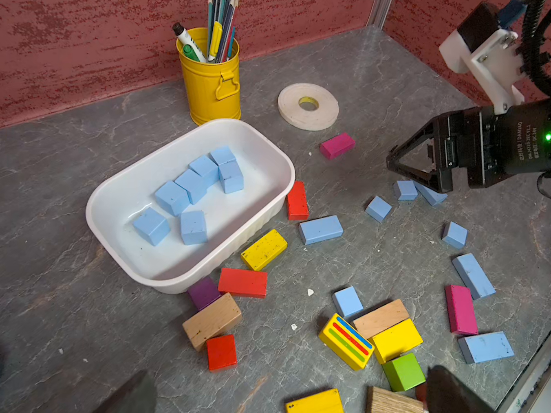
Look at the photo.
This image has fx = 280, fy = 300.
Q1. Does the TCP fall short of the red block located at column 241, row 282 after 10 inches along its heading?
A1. no

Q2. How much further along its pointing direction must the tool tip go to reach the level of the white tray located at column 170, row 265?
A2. 9.3 inches

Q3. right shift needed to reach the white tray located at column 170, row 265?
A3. no

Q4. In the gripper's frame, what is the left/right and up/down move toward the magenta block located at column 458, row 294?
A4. 9.2 inches right and 6.5 inches down

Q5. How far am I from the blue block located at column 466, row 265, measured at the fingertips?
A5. 15.9 inches

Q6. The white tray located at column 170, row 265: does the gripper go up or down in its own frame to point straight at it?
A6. down

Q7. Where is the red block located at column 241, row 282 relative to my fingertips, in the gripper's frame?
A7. 2.5 inches left, 5.1 inches down and 8.6 inches forward

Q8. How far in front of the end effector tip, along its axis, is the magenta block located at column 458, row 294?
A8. 9.3 inches

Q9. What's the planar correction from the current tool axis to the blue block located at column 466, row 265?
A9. 10.2 inches right and 5.7 inches down

